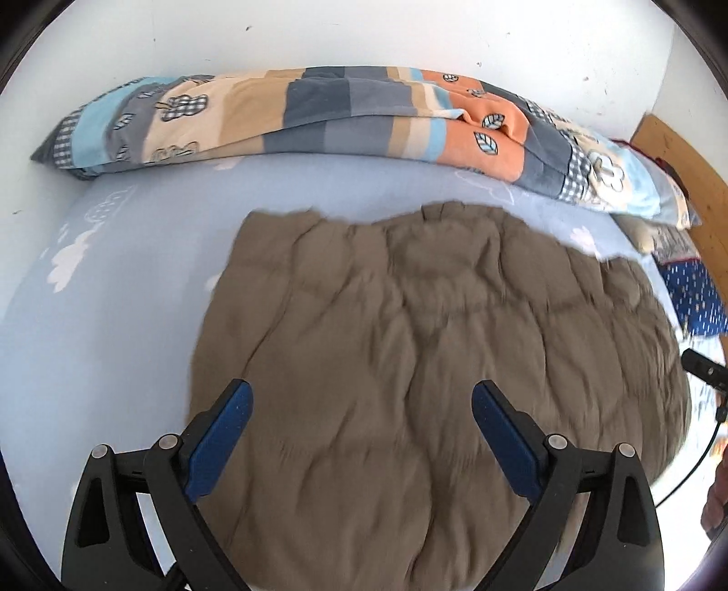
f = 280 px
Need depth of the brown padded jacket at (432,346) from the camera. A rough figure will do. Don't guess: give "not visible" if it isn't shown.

The brown padded jacket at (432,346) has a depth from the camera of 0.16m.

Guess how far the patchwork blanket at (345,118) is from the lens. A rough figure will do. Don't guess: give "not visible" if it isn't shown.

The depth of the patchwork blanket at (345,118) is 0.39m.

